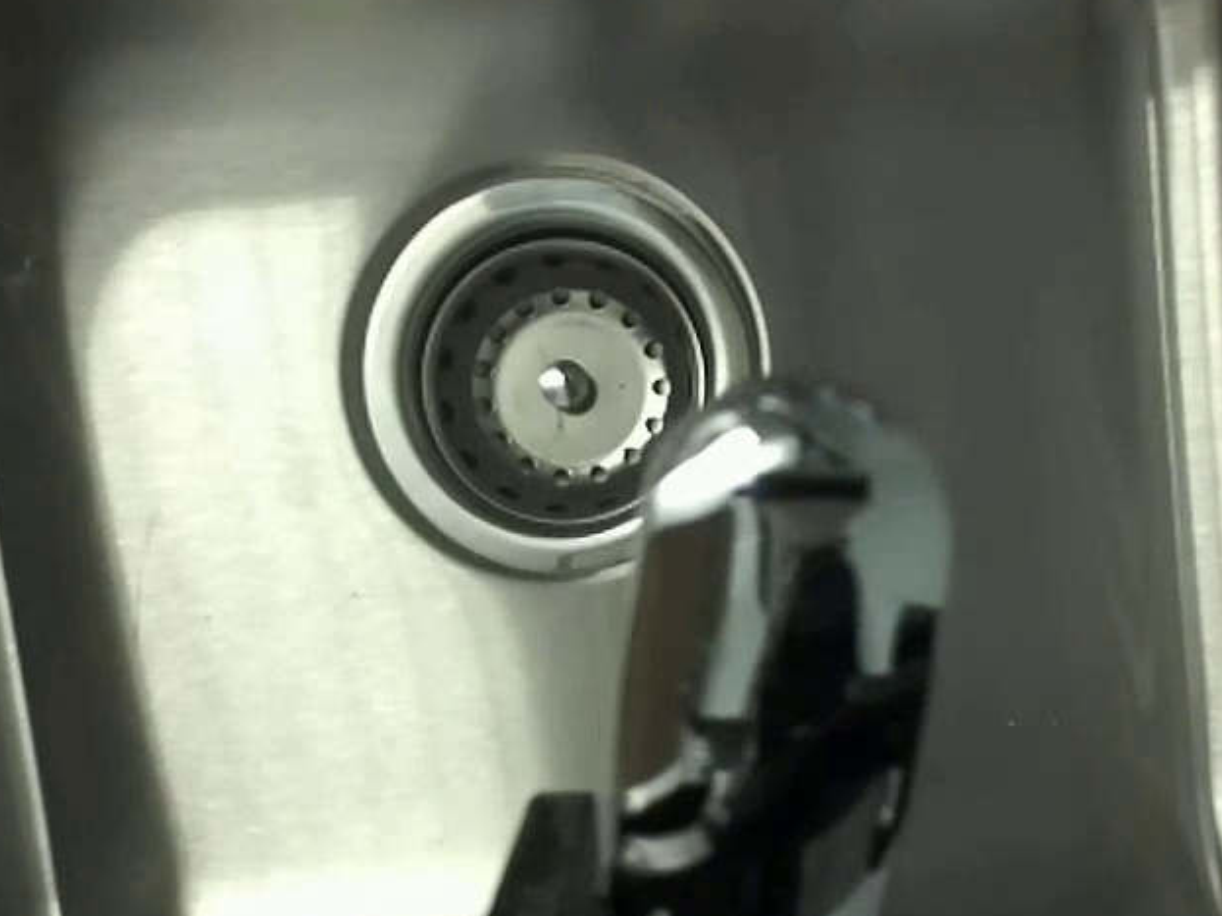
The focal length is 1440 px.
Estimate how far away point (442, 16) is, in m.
0.394
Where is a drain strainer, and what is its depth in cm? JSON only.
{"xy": [560, 326], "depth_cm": 42.6}
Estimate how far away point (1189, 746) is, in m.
0.400
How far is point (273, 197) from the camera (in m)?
0.407
